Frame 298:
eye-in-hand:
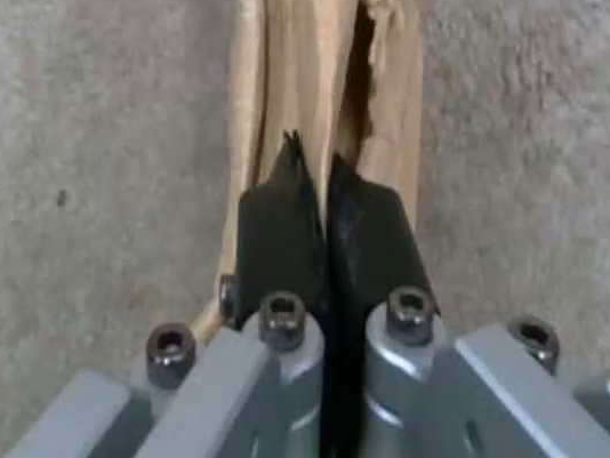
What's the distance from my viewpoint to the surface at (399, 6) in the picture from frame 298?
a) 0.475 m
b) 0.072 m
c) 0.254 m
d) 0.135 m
d
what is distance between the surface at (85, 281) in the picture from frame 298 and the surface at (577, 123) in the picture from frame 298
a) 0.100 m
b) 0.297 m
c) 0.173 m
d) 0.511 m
c
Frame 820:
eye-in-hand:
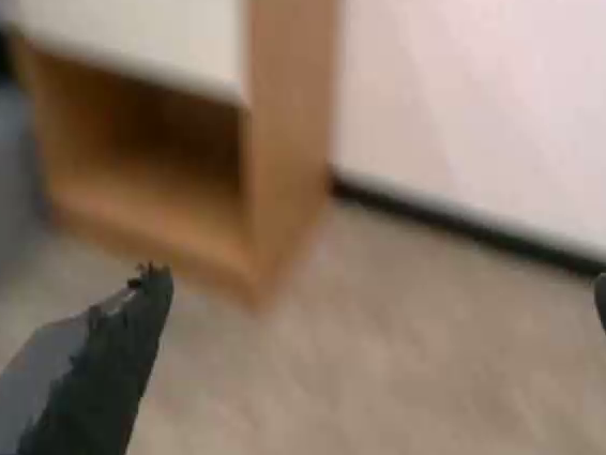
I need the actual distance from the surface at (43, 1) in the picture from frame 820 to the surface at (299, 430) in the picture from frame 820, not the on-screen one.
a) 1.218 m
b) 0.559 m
b
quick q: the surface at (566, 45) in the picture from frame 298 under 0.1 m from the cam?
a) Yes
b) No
b
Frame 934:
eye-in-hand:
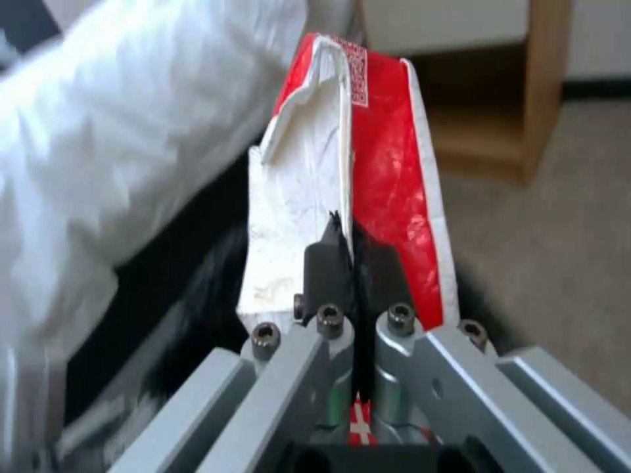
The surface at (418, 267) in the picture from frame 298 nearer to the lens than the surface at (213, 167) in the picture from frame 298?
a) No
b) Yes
b
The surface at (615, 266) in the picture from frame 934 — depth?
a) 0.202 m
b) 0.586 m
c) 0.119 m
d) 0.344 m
b
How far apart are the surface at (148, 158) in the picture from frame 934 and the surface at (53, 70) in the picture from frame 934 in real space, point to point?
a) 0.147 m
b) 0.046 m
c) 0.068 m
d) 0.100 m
a
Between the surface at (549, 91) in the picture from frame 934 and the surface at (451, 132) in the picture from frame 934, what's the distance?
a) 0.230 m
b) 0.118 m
a
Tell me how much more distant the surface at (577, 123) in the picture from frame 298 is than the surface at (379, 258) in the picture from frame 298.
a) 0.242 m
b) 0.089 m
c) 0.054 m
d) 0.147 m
b
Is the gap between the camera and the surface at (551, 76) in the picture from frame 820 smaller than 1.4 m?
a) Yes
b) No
a
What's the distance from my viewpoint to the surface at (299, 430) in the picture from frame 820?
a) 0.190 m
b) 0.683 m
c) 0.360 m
b
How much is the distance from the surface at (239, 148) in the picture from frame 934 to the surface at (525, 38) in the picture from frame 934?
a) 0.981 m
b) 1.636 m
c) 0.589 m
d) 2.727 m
c
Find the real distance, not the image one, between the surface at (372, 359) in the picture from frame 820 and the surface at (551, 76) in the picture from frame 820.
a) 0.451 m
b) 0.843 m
a
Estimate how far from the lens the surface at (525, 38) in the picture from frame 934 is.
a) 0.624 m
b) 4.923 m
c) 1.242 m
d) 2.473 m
a
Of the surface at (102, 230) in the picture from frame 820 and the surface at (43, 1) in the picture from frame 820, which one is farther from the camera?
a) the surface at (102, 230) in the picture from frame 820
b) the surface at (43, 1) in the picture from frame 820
a
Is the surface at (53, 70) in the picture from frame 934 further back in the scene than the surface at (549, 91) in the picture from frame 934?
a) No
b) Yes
a
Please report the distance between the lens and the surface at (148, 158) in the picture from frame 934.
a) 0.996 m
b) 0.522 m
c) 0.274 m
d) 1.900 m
b
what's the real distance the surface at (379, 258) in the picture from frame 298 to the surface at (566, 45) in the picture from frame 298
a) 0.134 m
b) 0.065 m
a
